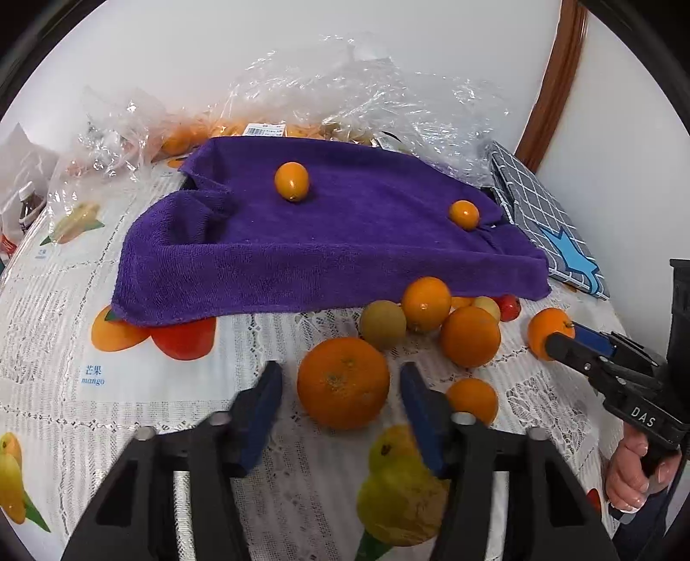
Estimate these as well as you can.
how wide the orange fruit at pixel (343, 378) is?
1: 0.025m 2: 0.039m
2: 0.039m
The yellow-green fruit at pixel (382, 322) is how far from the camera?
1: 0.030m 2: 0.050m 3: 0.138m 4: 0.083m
3: 0.138m
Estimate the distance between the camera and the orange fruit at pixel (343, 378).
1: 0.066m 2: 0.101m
2: 0.101m
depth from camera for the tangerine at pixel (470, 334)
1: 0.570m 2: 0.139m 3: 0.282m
2: 0.139m
